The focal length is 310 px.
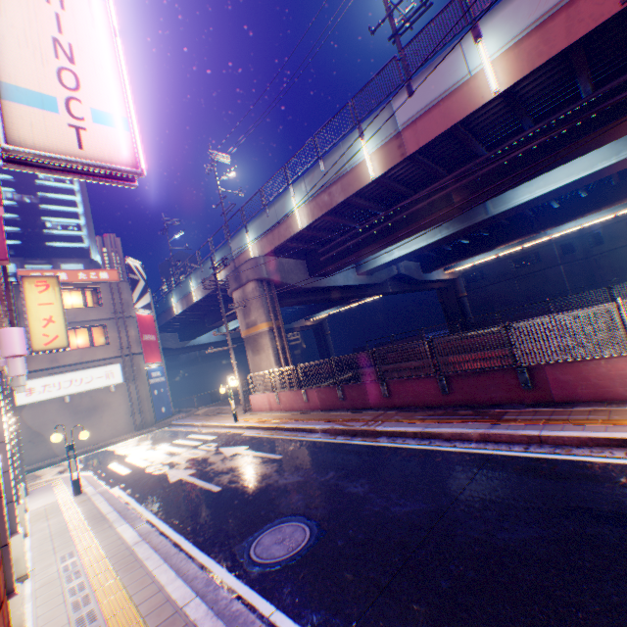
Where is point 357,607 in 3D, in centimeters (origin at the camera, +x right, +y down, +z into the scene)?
(51, 347, 369)

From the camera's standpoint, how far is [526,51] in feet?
31.0

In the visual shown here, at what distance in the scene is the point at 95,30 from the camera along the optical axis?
166 inches

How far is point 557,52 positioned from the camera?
29.4 feet

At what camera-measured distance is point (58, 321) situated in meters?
13.9

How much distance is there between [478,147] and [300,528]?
1460cm

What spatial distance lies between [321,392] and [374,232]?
936 cm

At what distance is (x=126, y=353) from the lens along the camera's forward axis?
79.8 ft

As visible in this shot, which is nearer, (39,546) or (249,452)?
(39,546)

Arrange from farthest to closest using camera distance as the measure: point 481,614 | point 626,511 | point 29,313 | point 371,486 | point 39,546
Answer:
point 29,313 > point 39,546 > point 371,486 > point 626,511 > point 481,614

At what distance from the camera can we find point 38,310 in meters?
13.5

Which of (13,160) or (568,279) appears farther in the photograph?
(568,279)

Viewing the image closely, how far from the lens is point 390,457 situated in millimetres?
7797

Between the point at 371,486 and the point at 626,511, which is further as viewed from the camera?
the point at 371,486

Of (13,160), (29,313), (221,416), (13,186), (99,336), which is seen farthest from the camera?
(13,186)

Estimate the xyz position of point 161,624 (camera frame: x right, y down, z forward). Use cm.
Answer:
(-189, 386, 389)

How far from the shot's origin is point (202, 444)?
14.5 m

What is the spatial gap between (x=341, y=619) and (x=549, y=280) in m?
51.2

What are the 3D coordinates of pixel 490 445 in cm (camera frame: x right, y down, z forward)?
(398, 296, 705)

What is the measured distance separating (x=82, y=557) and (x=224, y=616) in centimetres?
400

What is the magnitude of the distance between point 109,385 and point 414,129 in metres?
25.0

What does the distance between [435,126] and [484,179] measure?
3.77 meters

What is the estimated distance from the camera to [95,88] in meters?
4.04
